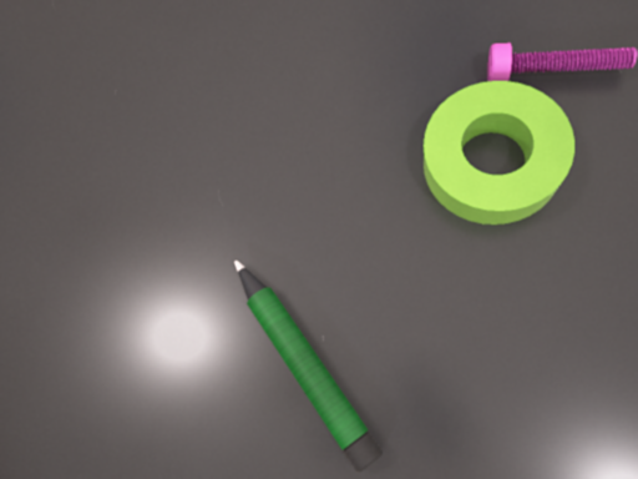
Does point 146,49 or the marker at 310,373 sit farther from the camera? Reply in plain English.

Checking point 146,49 against the marker at 310,373, the farther from the camera turns out to be point 146,49.

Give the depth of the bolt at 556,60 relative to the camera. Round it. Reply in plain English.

The bolt at 556,60 sits 10 inches from the camera.

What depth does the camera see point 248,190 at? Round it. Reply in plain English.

The picture puts point 248,190 at a depth of 11 inches.

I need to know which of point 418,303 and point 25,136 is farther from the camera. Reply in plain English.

Seen from the camera, of point 418,303 and point 25,136 the further one is point 25,136.

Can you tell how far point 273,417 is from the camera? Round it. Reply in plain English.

Along the camera's viewing axis, point 273,417 is 9 inches out.

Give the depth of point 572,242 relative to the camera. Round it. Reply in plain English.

Point 572,242 is at a depth of 9 inches.

